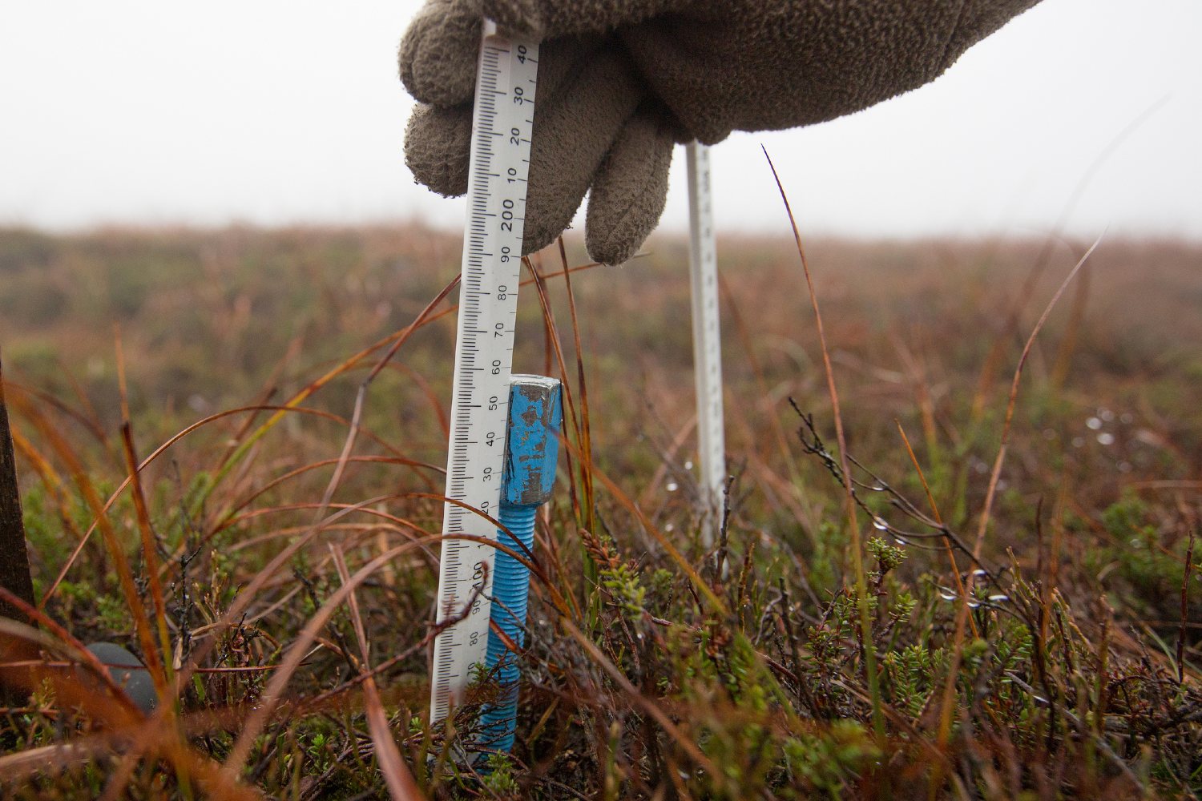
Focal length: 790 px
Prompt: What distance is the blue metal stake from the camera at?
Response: 230 millimetres

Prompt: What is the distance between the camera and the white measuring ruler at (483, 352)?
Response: 208 millimetres

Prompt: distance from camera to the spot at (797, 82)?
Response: 227 millimetres

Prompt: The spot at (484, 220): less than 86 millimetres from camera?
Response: Nope

